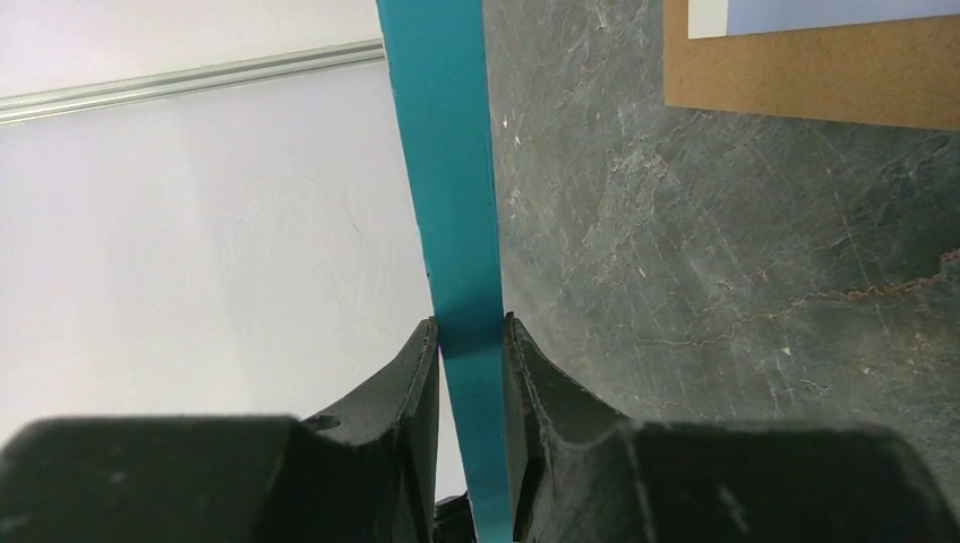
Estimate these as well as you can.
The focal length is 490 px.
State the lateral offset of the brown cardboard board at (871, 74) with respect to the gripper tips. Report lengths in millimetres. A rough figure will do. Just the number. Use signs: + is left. -83
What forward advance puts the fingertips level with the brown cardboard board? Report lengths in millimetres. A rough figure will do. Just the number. 14
